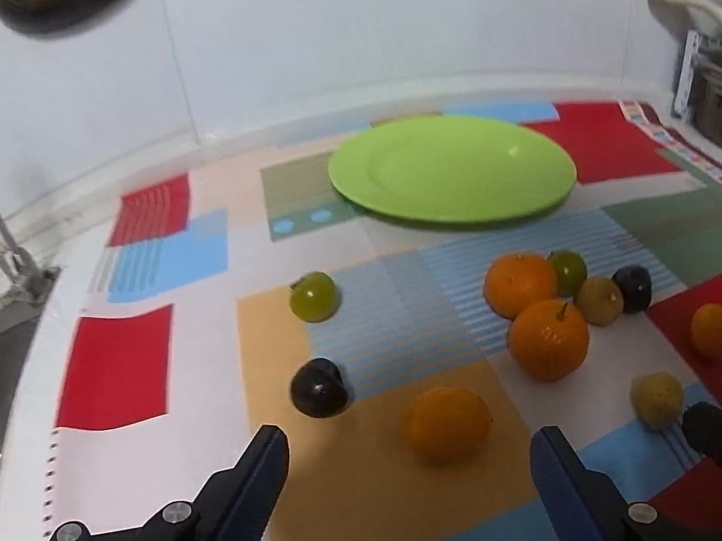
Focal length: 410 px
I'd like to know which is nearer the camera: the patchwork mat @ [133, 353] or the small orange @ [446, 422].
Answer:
The small orange
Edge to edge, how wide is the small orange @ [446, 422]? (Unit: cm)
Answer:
3.8 cm
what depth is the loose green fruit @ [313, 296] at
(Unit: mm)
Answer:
221 mm
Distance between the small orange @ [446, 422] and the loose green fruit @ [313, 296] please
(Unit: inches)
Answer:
4.2 in
